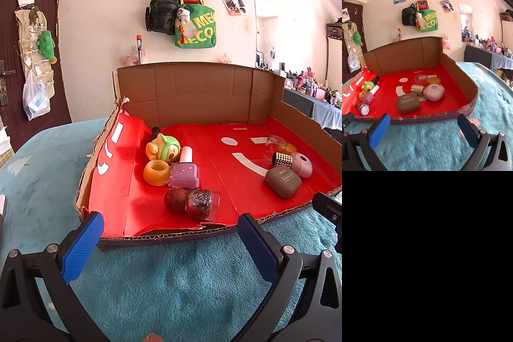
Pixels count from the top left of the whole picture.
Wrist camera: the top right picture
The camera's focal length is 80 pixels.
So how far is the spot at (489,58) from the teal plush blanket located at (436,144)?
Somewhere around 110.9 cm.
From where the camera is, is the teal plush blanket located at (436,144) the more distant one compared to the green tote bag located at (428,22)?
no
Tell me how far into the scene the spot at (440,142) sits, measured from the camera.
Somewhere near 10.6 cm.
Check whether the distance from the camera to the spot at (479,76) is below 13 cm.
no
